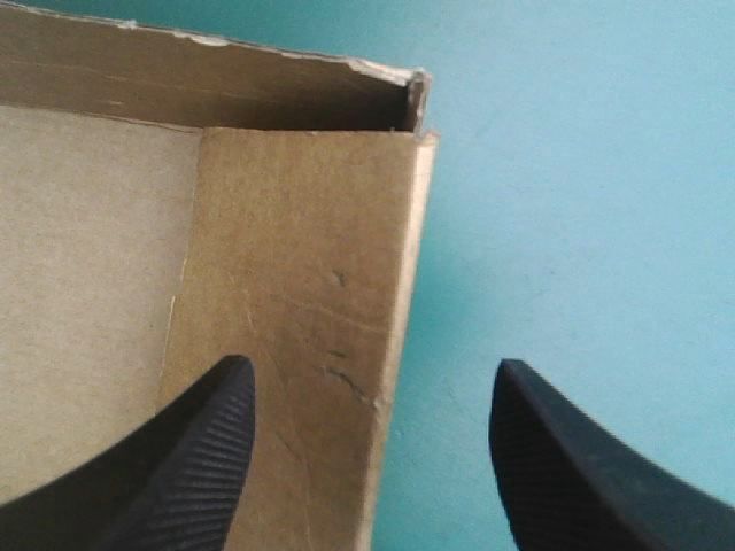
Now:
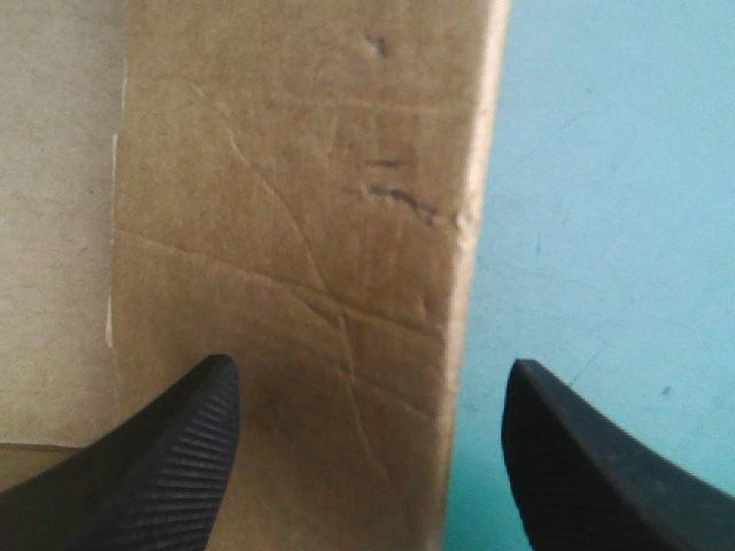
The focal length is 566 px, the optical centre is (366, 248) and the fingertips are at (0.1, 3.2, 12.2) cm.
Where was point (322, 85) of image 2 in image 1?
[305, 293]
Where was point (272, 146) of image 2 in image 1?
[273, 326]
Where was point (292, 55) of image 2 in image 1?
[290, 270]
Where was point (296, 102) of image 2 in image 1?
[290, 301]
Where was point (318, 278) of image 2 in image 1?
[293, 425]
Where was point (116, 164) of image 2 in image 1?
[171, 317]
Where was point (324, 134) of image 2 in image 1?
[304, 326]
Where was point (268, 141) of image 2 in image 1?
[271, 322]
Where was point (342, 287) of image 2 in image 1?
[307, 435]
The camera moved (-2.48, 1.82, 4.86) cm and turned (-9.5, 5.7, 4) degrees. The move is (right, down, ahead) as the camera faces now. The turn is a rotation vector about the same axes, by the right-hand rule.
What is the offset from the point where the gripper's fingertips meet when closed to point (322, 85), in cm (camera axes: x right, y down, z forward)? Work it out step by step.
Match in image 1: (305, 293)
Lens distortion: small
With the camera's turn undone = (305, 293) rotated by (9.5, -5.7, -4) degrees = (247, 205)
Shift in y = 205 - 85 = 120 px
Pixels from centre = 205 - 248 = -43 px
Depth = (focal length * move down - pixels from centre * move ahead) / shift = (566 * 1.82 - (-43) * 4.86) / 120 = (1030.12 - (-208.98)) / 120 = 1239.1 / 120 = 10.3 cm
Right of the camera = (x - centre x) * depth / focal length = (322 - 366) * 10.3 / 566 = -0.8 cm
Down from the camera = (y - centre y) * depth / focal length = (85 - 248) * 10.3 / 566 = -3.0 cm
Offset = (right, down, depth) - fingertips = (-0.8, -3.0, 10.3) - (0.1, 3.2, 12.2) = (-0.9, -6.2, -1.9) cm
If I closed now, would that point be between the fingertips? no
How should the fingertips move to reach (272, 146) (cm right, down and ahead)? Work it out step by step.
Match in image 1: (273, 326)
Lens distortion: small
With the camera's turn undone = (273, 326) rotated by (9.5, -5.7, -4) degrees = (218, 241)
Shift in y = 241 - 146 = 95 px
Pixels from centre = 241 - 248 = -7 px
Depth = (focal length * move down - pixels from centre * move ahead) / shift = (566 * 1.82 - (-7) * 4.86) / 95 = (1030.12 - (-34.02)) / 95 = 1064.14 / 95 = 11.2 cm
Right of the camera = (x - centre x) * depth / focal length = (272 - 366) * 11.2 / 566 = -1.9 cm
Down from the camera = (y - centre y) * depth / focal length = (146 - 248) * 11.2 / 566 = -2.0 cm
Offset = (right, down, depth) - fingertips = (-1.9, -2.0, 11.2) - (0.1, 3.2, 12.2) = (-2.0, -5.2, -1.0) cm
If I closed now, would that point be between the fingertips? no
